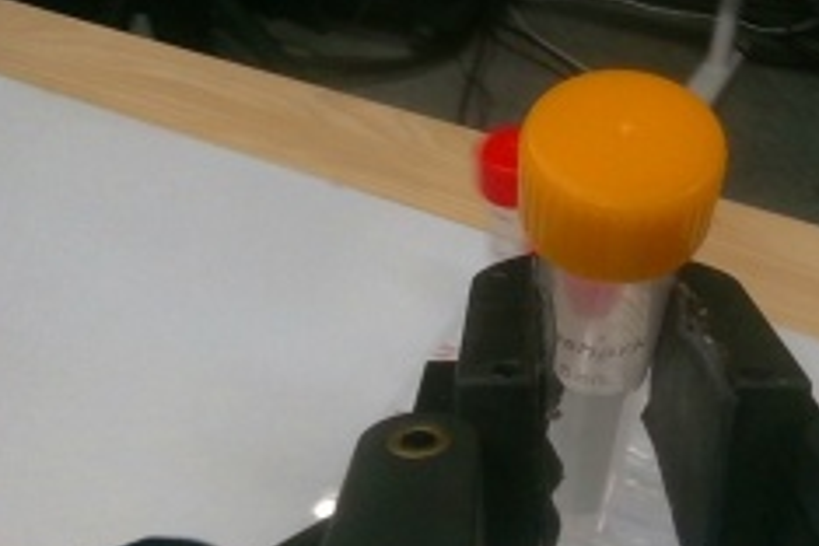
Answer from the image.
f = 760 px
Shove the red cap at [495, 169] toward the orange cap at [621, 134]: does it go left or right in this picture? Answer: right
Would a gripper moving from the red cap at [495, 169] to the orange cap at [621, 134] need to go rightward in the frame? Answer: yes
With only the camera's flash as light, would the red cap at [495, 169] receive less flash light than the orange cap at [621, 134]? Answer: yes
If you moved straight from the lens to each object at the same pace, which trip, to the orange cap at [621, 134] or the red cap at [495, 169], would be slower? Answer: the red cap
